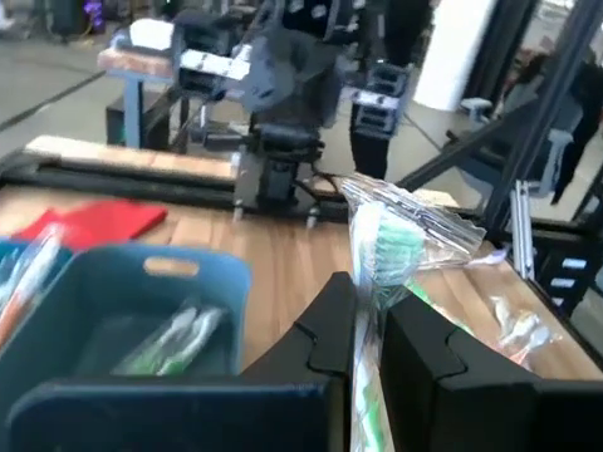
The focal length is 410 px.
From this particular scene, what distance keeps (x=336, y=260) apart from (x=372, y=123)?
0.234m

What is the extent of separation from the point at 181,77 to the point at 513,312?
1.507 feet

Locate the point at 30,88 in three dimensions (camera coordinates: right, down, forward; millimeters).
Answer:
(-2296, -1168, 3581)

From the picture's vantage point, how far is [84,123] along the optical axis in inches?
122.31

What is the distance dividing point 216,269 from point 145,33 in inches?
63.25

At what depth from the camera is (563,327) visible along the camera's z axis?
0.484 metres

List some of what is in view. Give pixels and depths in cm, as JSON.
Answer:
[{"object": "dark bin", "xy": [160, 308], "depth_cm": 38.8}, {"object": "wrapped toothbrush", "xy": [388, 245], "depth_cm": 9.4}]

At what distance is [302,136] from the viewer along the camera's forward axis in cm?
55.6

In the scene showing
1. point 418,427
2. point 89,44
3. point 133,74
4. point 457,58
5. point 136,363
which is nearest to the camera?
point 418,427

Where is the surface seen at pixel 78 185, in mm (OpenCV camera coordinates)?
(-306, -56, 576)

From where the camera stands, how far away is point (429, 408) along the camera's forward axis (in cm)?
6.0

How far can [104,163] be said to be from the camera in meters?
0.638

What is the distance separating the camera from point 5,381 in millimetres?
250

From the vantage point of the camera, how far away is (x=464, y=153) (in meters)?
0.590

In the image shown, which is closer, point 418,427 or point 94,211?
point 418,427

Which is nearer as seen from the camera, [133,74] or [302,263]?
[302,263]

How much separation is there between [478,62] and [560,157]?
3321 mm

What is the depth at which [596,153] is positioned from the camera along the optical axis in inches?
144.36
